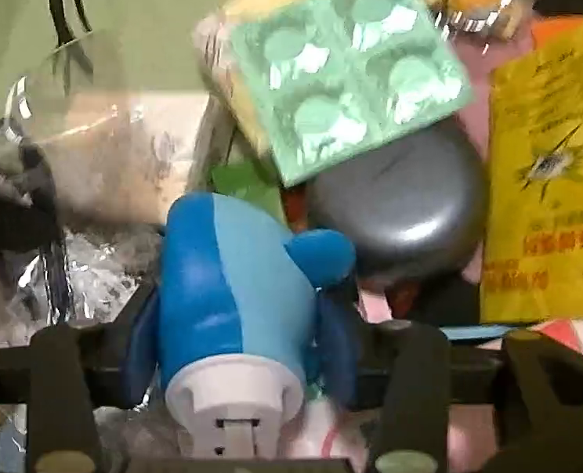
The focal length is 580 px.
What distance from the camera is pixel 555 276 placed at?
15.4 cm

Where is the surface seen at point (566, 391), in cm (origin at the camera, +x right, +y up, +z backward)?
(4.2, -2.4, -7.9)

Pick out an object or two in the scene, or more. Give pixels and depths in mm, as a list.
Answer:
- green blister pack (346, 67): 195 mm
- yellow sachet (581, 177): 151 mm
- dark grey oval case (409, 208): 173 mm

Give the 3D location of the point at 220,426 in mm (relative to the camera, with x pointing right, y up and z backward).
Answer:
(-13, -36, -104)

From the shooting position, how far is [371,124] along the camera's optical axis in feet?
0.605

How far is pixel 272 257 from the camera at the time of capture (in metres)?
0.133

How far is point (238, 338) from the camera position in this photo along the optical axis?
110 mm

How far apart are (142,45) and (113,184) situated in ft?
0.322

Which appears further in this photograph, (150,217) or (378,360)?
(150,217)

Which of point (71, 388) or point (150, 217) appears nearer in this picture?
point (71, 388)

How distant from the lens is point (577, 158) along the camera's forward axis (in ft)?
0.506

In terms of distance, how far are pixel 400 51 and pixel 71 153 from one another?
0.391 feet

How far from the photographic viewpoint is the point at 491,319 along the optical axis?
6.75 inches

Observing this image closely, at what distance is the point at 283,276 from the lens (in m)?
0.130

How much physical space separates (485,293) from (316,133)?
75 millimetres

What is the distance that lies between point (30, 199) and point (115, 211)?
0.032 meters

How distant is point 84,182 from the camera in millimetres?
194
